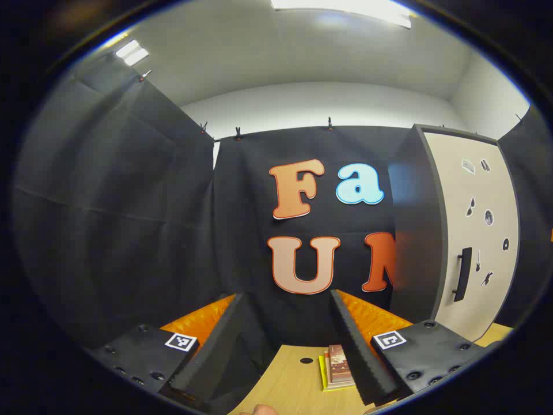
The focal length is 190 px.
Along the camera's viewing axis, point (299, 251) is 80.6 cm out.
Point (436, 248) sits 30.3 cm from the camera.
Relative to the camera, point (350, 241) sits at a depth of 74.9 cm.
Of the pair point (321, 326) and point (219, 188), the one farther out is point (219, 188).
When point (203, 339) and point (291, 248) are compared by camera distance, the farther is point (291, 248).
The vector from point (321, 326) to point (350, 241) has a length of 50.0 cm.
